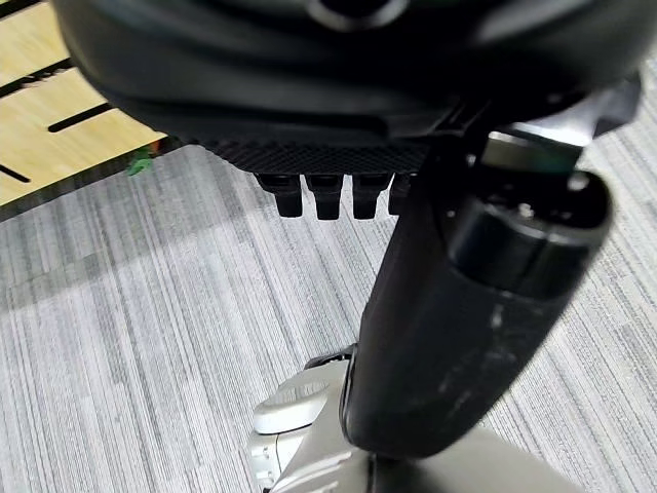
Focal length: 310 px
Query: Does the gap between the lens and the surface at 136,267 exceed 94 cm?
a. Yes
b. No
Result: b
